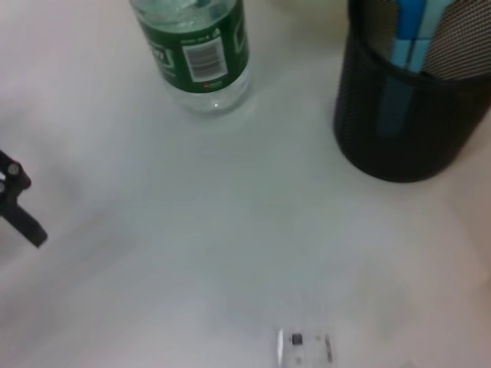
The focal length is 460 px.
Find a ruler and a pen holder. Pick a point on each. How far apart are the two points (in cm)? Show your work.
Ruler: at (306, 347), depth: about 24.8 cm
Pen holder: at (408, 107), depth: about 21.1 cm
Difference across the image: about 12.9 cm
Depth difference = 24.8 - 21.1 = 3.7 cm
Straight-line distance = sqrt(difference across the image^2 + depth difference^2) = sqrt(12.9^2 + 3.7^2) = 13.4 cm
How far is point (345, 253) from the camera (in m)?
0.267
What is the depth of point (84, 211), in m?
0.291
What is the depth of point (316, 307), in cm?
25.6
